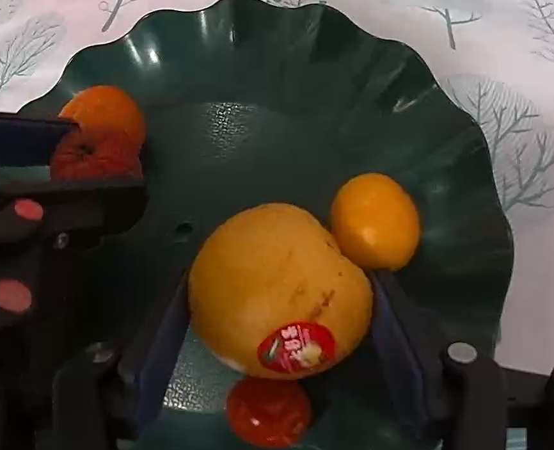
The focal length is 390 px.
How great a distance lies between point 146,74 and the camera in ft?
0.600

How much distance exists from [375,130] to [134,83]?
0.123m

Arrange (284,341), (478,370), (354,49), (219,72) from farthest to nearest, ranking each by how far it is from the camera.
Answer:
1. (219,72)
2. (354,49)
3. (284,341)
4. (478,370)

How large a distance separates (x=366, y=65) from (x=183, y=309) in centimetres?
12.4

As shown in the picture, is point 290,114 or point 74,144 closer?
point 74,144

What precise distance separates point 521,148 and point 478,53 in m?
0.060

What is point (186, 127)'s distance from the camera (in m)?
0.176

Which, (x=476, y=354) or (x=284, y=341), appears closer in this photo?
(x=476, y=354)

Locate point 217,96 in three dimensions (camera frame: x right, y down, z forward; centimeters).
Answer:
(-2.9, -6.1, 17.9)

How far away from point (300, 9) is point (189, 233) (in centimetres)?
11.8

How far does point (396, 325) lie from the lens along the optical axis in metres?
0.092

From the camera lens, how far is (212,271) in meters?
0.108

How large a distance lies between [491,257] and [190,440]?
0.128m

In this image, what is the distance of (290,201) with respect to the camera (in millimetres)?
156

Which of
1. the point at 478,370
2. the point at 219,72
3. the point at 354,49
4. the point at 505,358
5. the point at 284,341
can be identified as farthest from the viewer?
the point at 219,72

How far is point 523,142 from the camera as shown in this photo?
0.513 feet

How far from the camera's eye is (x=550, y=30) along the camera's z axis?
17.4 cm

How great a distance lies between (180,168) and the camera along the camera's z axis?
169mm

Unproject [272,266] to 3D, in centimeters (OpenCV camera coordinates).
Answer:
(-0.1, 1.1, 10.2)

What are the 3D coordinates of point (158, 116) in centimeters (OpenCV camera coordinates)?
(-5.8, -5.2, 18.0)

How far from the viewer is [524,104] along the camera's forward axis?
162mm

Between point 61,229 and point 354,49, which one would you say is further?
point 354,49

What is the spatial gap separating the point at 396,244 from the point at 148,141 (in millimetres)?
123
